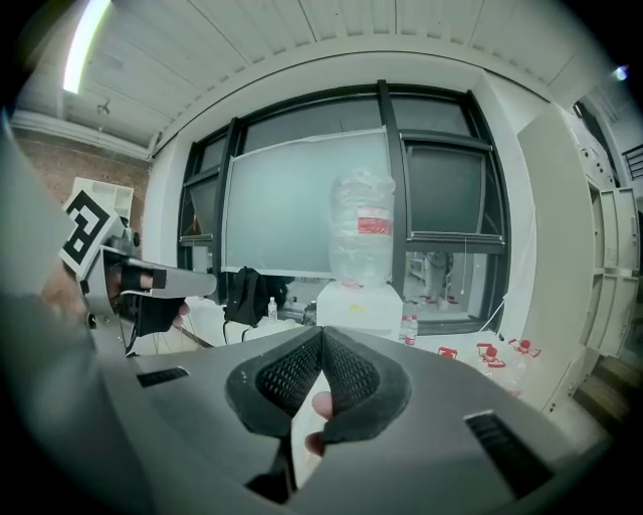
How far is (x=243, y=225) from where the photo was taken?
1.394 metres

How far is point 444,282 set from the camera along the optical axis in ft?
3.441

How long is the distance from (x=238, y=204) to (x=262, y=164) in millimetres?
473

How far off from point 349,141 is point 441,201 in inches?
34.60

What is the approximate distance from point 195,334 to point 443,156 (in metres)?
2.795

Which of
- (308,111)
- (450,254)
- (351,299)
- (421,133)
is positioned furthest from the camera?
(308,111)

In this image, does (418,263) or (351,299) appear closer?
(351,299)

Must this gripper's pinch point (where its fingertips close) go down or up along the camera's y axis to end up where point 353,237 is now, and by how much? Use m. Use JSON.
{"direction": "up", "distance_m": 0.102}

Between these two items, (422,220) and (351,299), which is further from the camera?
(422,220)

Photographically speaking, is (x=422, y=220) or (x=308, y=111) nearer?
(x=422, y=220)

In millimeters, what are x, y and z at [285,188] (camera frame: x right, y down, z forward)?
(-329, -553, 1255)

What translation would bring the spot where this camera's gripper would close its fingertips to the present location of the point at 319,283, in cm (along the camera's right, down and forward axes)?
(-2.2, 20.6, 113.8)

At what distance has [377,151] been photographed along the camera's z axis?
104.4cm

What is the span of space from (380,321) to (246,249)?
1.342 meters

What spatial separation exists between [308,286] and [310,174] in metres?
0.944

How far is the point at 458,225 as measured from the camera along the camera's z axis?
36.93 inches

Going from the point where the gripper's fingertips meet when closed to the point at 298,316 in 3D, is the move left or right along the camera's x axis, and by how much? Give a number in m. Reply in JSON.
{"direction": "left", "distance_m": 0.201}

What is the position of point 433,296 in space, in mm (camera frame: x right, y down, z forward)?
(907, 366, 1074)

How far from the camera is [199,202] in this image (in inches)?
64.56

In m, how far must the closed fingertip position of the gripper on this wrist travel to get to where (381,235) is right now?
0.470

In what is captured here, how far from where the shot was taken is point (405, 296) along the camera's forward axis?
1.111m

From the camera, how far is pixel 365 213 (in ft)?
1.669

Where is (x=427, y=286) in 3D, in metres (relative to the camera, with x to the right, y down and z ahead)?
(0.843, 0.278, 1.083)

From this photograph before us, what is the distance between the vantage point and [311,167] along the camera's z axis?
3.891ft

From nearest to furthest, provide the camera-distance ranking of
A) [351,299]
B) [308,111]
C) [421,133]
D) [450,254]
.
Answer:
[351,299]
[421,133]
[450,254]
[308,111]

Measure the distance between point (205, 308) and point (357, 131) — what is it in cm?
217.4

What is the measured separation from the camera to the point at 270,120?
4.437 ft
